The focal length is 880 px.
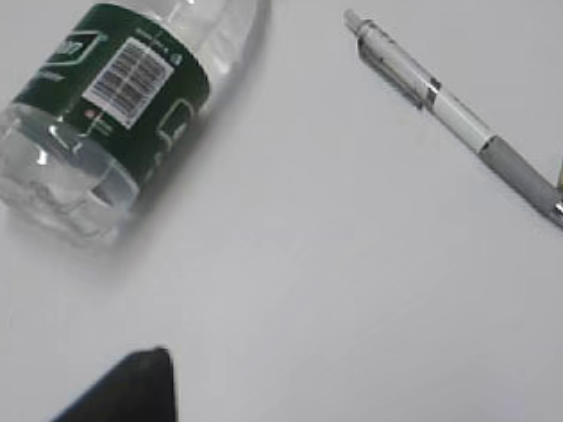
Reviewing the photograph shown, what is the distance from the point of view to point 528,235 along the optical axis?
359mm

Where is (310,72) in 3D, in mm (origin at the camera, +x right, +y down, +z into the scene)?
(13, -63, 399)

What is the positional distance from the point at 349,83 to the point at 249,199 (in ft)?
0.240

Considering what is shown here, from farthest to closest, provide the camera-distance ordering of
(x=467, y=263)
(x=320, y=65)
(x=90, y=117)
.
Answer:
(x=320, y=65) → (x=467, y=263) → (x=90, y=117)

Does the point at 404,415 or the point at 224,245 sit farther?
the point at 224,245

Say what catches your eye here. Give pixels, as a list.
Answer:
- water bottle (131, 77)

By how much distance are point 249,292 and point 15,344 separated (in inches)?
3.56

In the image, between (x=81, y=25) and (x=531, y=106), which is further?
(x=531, y=106)

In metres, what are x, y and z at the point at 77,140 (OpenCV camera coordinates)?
(-0.072, -0.025, 0.321)

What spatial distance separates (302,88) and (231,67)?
39mm

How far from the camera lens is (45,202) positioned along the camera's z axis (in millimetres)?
336

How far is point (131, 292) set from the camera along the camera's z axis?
357mm

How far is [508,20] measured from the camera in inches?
16.05

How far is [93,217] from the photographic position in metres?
0.338

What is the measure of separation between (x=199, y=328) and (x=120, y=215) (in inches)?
2.10

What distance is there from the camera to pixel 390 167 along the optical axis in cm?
37.6

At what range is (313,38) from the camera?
1.338ft

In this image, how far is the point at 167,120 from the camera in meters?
0.340
